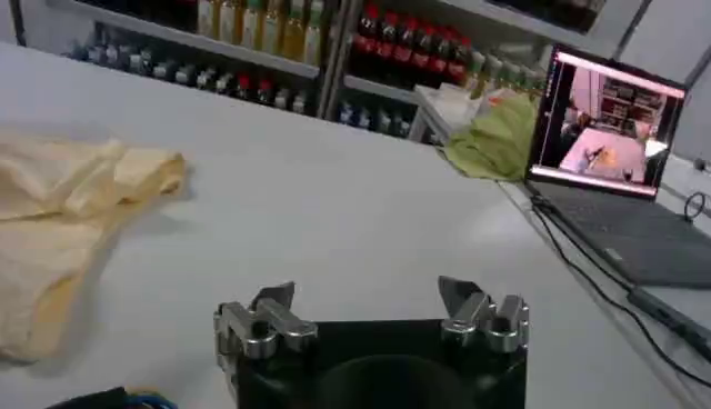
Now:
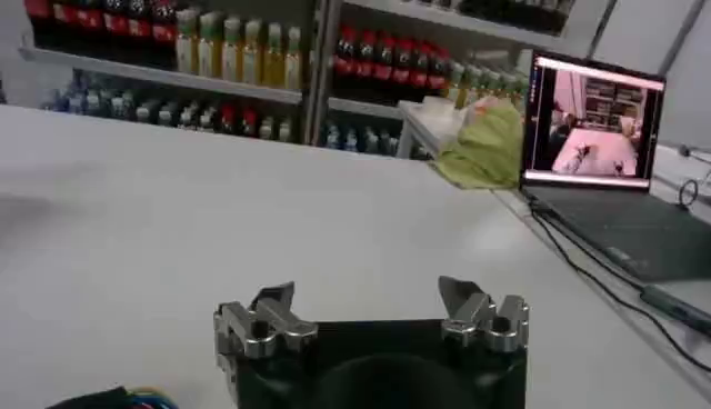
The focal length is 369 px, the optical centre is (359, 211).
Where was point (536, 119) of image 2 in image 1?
[549, 115]
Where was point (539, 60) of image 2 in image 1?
[559, 55]
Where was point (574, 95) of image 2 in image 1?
[591, 94]
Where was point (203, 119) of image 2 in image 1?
[219, 84]
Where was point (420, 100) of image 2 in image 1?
[437, 86]
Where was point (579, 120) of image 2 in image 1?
[593, 120]
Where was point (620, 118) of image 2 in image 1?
[635, 122]
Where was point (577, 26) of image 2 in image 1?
[606, 25]
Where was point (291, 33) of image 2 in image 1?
[314, 5]
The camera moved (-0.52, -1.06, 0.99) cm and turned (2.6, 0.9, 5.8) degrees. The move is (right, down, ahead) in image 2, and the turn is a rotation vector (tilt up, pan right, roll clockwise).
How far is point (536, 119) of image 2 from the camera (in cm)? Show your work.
Match in image 1: (549, 115)
Lens distortion: small
With the camera's turn undone = (549, 115) rotated by (-2.6, -0.9, -5.8) degrees = (530, 115)
Shift in x = 530 - 536 = -6 px, too small to triangulate
Depth by eye: about 65.8 cm
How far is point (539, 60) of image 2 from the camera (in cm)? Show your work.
Match in image 1: (559, 55)
Lens distortion: small
With the camera's turn undone = (559, 55) rotated by (-2.6, -0.9, -5.8) degrees = (532, 57)
Shift in x = 532 - 539 = -7 px, too small to triangulate
Depth by eye: about 64.4 cm
